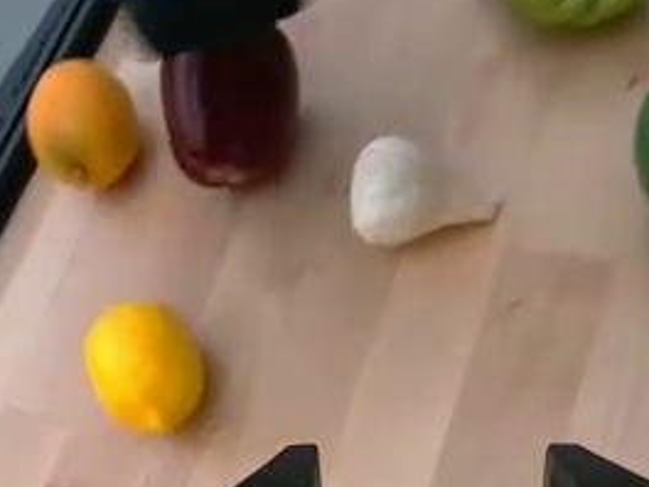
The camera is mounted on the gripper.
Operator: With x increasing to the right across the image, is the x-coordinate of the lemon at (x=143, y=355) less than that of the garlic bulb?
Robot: Yes.
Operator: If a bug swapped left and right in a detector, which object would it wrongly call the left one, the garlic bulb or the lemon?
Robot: The garlic bulb.
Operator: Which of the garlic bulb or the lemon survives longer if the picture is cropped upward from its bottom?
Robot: The garlic bulb.
